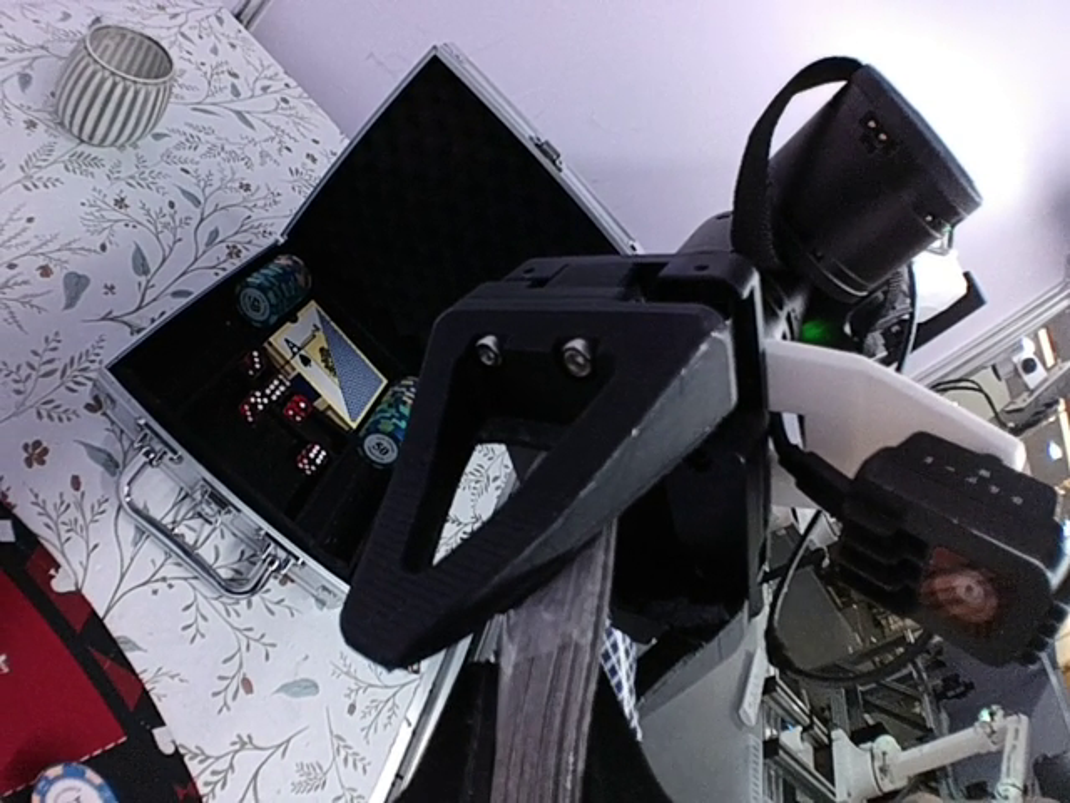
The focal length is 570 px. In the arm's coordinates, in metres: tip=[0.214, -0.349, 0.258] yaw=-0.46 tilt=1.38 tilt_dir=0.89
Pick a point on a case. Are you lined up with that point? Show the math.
Case: pixel (447, 193)
Where the gripper would land if it went straight down: (164, 747)
Error right in the image ≈ -0.004 m
Error up in the image ≈ 0.337 m
Image right, in the arm's axes = (cos(yaw), sin(yaw)) = (cos(-0.46), sin(-0.46)) = (0.896, -0.444)
Image up, in the arm's axes = (-sin(yaw), cos(yaw)) = (0.444, 0.896)
Move = error right · image right + error up · image up = -0.004 · (0.896, -0.444) + 0.337 · (0.444, 0.896) = (0.146, 0.304) m
Goal = tip + move = (0.214, -0.349) + (0.146, 0.304) = (0.360, -0.045) m
Length of the move = √(0.146² + 0.304²) = 0.337 m
Lined up (within 0.02 m)? 0.337 ≥ 0.02, so no
